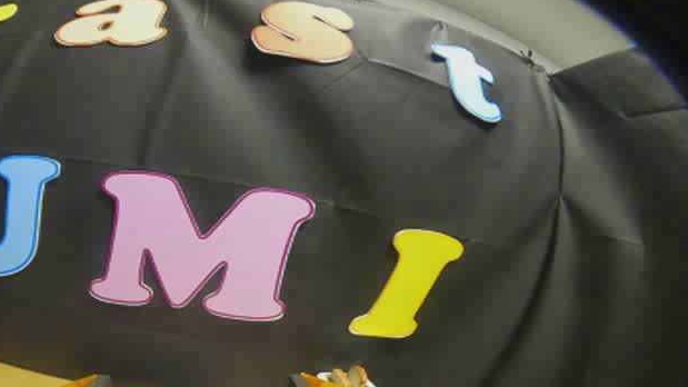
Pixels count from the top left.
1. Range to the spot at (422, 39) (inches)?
34.4 inches.
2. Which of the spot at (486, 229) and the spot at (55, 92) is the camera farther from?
The spot at (486, 229).
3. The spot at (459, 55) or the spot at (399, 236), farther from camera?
The spot at (459, 55).
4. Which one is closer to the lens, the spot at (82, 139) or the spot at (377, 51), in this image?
The spot at (82, 139).
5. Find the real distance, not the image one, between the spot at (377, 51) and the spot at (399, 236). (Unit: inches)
19.1 inches.
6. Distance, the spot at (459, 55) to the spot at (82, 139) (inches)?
37.9 inches.
